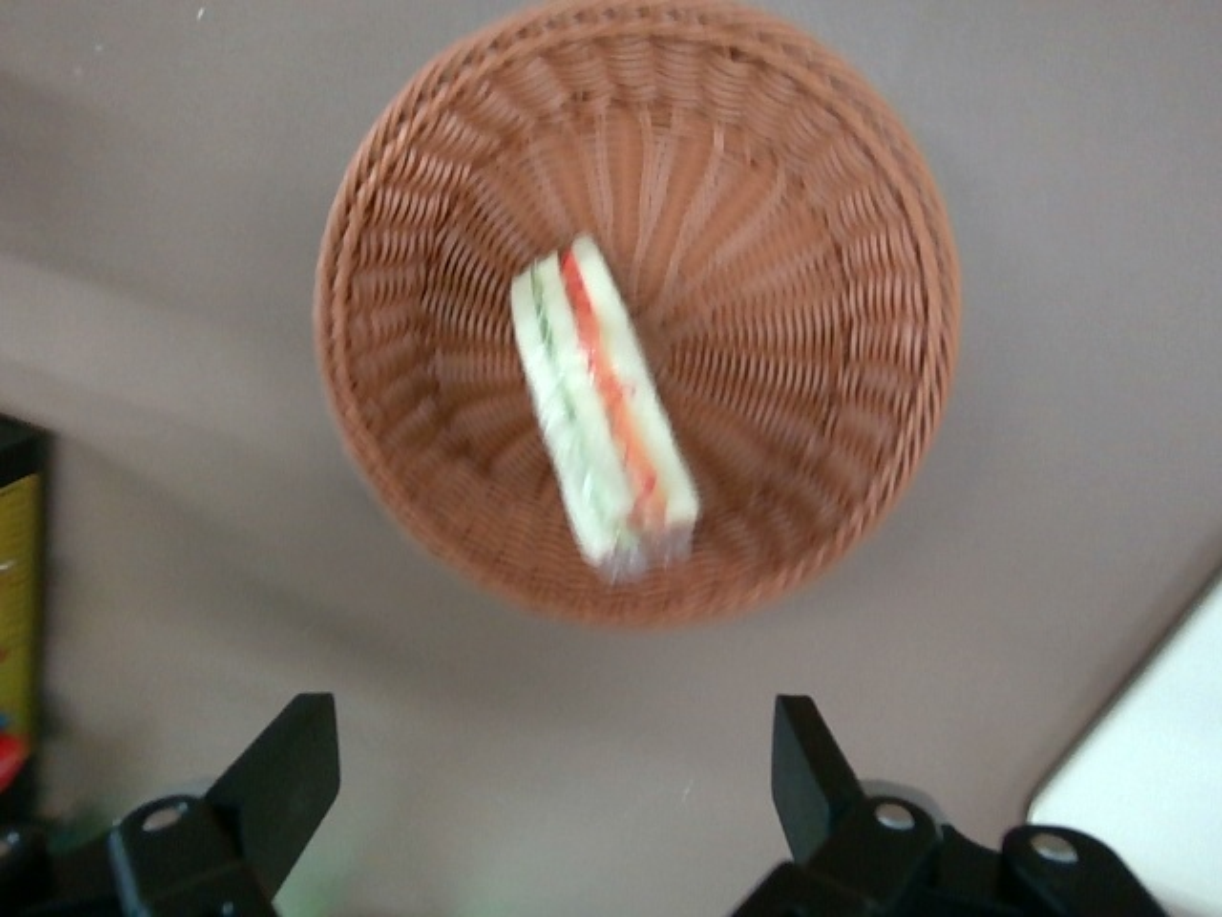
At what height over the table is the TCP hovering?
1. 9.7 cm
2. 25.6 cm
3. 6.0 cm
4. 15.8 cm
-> 2
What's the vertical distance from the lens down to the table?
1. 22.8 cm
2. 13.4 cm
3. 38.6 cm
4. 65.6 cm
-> 3
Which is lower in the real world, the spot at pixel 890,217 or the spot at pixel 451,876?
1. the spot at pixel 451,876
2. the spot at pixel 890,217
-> 1
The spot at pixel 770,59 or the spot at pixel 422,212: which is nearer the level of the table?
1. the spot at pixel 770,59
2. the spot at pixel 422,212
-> 2
